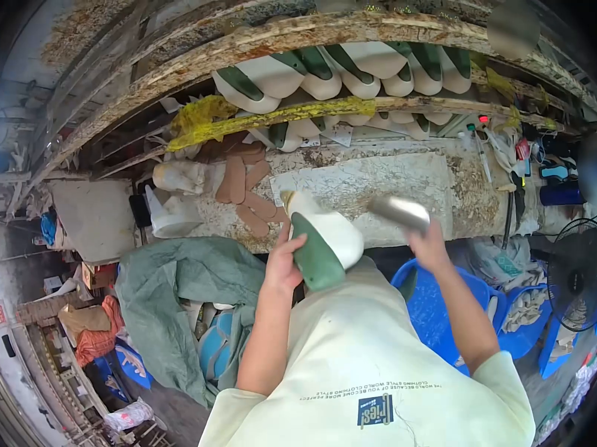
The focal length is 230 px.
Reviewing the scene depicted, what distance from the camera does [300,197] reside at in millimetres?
512

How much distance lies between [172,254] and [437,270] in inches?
29.73

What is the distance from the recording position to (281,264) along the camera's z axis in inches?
16.59

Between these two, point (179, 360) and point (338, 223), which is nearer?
point (338, 223)

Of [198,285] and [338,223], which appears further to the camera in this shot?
[198,285]

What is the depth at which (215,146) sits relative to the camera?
0.762 m

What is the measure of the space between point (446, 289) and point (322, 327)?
24.9 centimetres

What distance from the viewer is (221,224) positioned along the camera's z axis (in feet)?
2.577

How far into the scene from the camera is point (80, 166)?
0.581 m

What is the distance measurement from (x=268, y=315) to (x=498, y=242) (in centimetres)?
105.6

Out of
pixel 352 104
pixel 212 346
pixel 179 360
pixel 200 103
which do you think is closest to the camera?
pixel 352 104

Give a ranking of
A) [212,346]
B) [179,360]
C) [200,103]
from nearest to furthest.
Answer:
[200,103] → [179,360] → [212,346]

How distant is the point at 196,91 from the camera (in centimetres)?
67.8

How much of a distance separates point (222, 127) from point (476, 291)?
43.73 inches

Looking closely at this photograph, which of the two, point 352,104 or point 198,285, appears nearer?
point 352,104

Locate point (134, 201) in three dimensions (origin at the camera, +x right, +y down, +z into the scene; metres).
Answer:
(-0.725, -0.105, 0.829)

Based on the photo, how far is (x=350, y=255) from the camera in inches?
16.70

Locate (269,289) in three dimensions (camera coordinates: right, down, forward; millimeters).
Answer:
(-53, 123, 415)

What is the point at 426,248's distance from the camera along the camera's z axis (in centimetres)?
36.6

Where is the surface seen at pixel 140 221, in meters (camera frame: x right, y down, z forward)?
(-0.710, -0.012, 0.858)

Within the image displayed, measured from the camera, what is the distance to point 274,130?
0.637 m

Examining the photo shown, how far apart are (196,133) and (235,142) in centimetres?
27.9

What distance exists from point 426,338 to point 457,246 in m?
0.511
